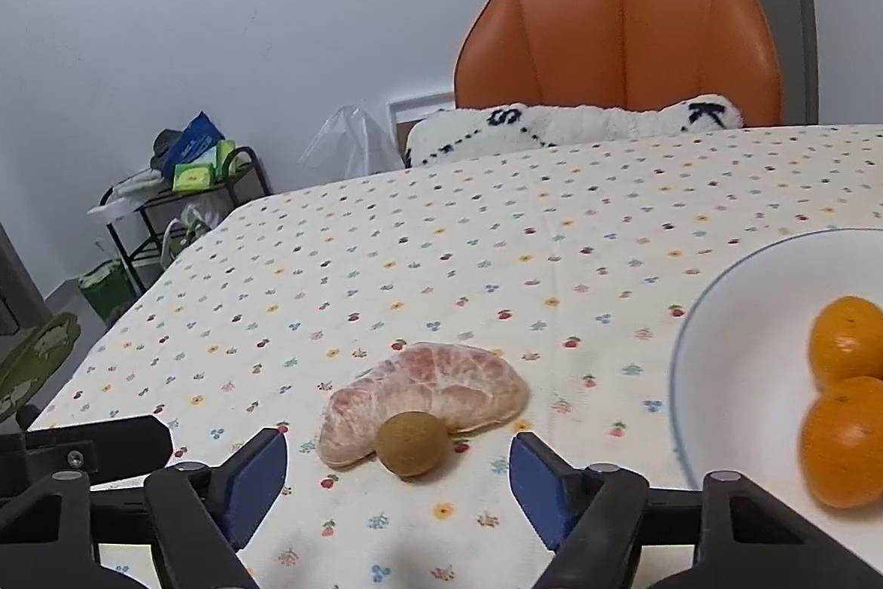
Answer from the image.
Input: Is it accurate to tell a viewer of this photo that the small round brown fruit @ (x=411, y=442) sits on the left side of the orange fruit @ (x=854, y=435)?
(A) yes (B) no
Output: A
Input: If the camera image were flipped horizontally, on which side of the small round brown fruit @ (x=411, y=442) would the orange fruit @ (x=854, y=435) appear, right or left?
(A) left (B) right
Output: A
